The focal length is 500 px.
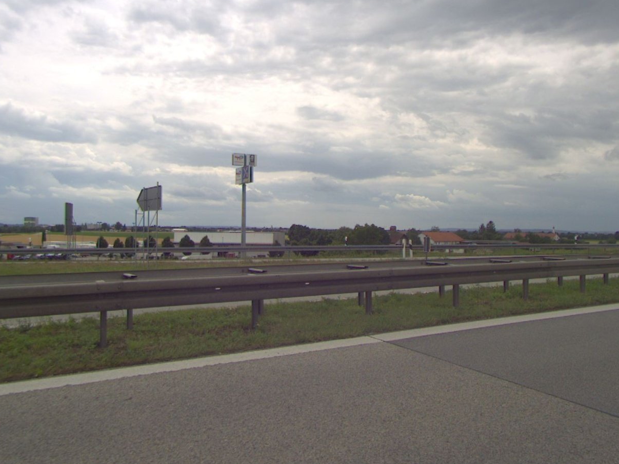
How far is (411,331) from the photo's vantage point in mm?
6700

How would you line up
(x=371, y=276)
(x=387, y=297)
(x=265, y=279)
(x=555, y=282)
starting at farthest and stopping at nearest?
1. (x=555, y=282)
2. (x=387, y=297)
3. (x=371, y=276)
4. (x=265, y=279)

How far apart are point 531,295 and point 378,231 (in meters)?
38.6

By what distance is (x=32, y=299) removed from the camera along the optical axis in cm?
493

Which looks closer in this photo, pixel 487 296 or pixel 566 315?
pixel 566 315

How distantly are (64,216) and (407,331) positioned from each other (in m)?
29.7

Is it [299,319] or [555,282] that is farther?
[555,282]

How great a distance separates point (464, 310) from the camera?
26.6 ft

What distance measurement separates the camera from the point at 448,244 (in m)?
36.7

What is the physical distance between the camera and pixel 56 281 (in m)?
5.99

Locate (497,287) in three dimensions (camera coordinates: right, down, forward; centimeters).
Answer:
(391, 111, 1100)

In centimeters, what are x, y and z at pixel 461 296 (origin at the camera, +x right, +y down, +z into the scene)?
(276, 113, 960)

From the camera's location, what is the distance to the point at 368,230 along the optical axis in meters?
49.0

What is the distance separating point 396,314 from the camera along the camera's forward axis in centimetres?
768

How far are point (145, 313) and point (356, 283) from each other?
313 centimetres

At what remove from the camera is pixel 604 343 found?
6.52 m

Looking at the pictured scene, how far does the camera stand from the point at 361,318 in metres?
7.15

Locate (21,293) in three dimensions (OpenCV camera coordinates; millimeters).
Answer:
(-2870, 586, 4830)

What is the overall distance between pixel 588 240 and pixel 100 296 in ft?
148

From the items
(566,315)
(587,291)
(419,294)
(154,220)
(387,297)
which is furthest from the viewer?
(154,220)

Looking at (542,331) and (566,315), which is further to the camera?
(566,315)

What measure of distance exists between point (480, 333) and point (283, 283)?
2591mm

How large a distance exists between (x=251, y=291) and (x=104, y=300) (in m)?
1.80
